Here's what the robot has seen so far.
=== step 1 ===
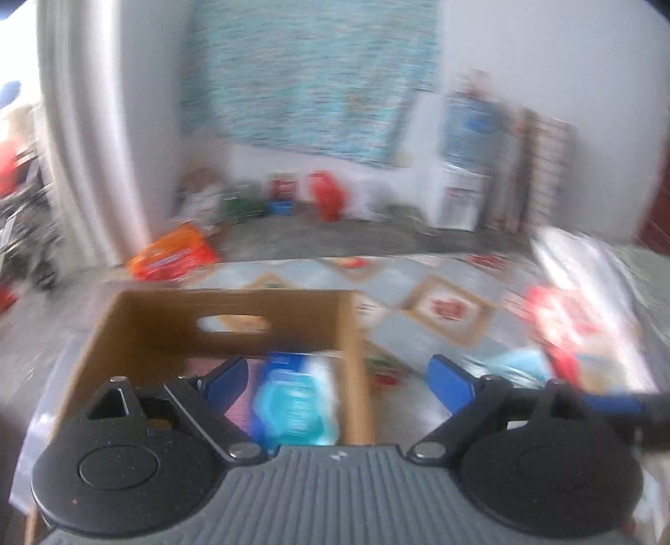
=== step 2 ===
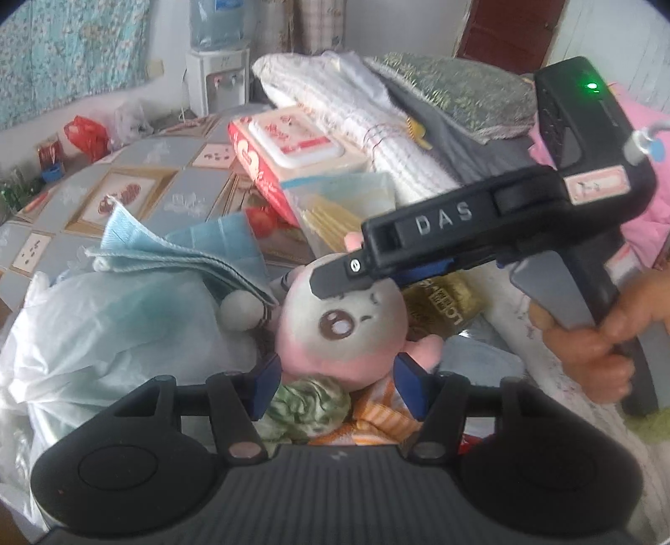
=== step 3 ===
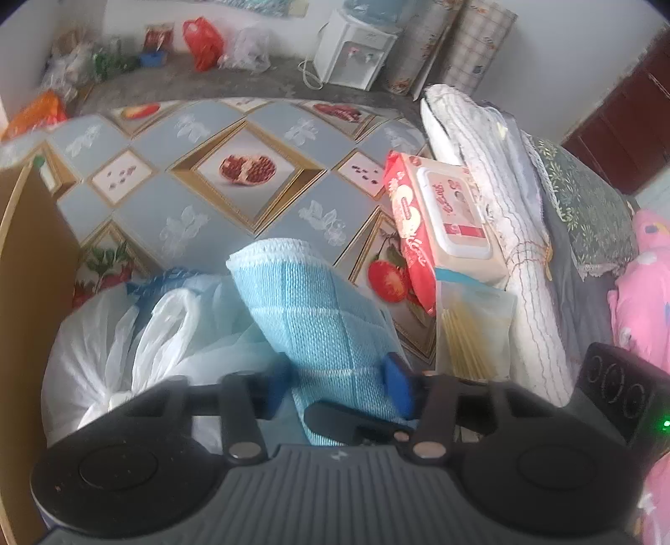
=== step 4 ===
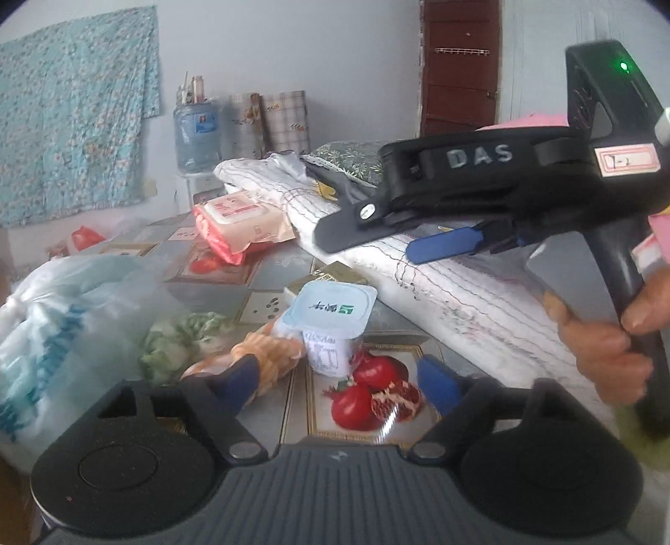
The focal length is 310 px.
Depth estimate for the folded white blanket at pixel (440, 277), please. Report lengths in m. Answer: 0.31 m
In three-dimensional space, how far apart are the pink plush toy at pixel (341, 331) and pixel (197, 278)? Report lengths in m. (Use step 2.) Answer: 0.09 m
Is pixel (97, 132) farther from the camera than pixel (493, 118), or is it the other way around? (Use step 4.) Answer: pixel (493, 118)
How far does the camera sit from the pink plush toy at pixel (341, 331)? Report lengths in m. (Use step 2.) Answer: 0.17 m
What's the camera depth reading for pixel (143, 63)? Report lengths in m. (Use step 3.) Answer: 1.01 m
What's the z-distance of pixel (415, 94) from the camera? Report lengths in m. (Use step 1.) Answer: 1.46 m
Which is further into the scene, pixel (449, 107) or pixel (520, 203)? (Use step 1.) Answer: pixel (520, 203)
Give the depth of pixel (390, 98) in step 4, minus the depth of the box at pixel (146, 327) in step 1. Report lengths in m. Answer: 1.96 m
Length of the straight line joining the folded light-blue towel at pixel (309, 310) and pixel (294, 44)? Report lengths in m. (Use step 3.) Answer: 1.75 m
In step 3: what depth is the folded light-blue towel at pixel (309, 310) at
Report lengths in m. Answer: 0.13 m
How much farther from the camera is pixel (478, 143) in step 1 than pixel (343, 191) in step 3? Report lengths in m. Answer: 1.07 m
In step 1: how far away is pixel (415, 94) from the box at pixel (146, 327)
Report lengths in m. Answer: 1.71 m
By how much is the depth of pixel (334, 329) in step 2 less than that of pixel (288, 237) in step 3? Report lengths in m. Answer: 0.11 m
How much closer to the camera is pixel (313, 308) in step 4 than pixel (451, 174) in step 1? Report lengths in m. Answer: 1.29 m
